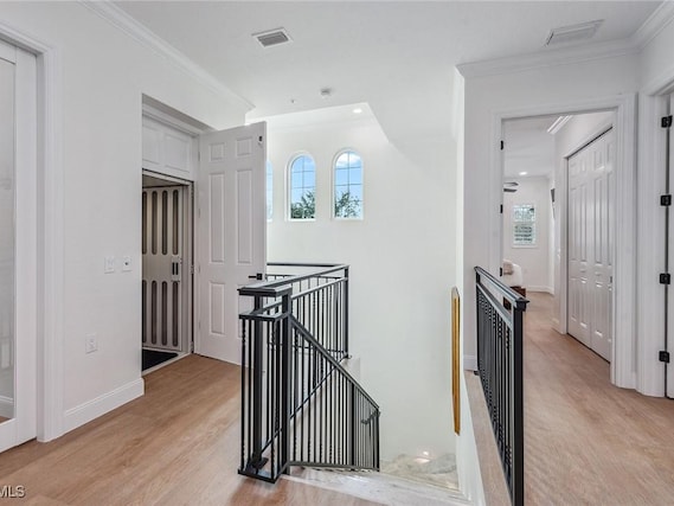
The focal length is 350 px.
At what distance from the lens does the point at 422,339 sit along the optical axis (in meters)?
5.43

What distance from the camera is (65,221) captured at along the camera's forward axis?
2180 millimetres

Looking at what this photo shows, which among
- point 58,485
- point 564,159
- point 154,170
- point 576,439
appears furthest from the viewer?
point 564,159

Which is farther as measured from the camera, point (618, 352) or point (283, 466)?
point (618, 352)

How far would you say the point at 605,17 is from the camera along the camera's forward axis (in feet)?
8.48

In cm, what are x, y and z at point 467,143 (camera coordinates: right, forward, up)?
(116, 323, 98)

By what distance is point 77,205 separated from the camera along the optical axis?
2.26 meters

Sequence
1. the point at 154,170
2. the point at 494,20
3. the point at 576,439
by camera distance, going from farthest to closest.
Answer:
1. the point at 154,170
2. the point at 494,20
3. the point at 576,439

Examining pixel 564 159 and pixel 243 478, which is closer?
pixel 243 478

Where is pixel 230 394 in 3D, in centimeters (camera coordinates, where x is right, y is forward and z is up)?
(-87, 283, -115)

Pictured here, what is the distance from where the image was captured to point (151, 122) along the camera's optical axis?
10.3 feet

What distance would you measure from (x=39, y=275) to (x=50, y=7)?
165 centimetres

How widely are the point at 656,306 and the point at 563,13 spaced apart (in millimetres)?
2252

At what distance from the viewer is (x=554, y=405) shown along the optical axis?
256cm

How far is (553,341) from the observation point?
4256mm

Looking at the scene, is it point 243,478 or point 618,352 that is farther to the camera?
point 618,352

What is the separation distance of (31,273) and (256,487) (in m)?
1.83

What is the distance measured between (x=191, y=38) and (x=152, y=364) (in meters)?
3.06

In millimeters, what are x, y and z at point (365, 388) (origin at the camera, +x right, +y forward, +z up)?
(442, 5673, -2161)

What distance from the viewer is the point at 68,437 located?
211 centimetres

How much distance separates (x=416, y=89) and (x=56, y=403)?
4.07m

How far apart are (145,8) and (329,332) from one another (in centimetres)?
309

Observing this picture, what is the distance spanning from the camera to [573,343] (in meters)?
4.20
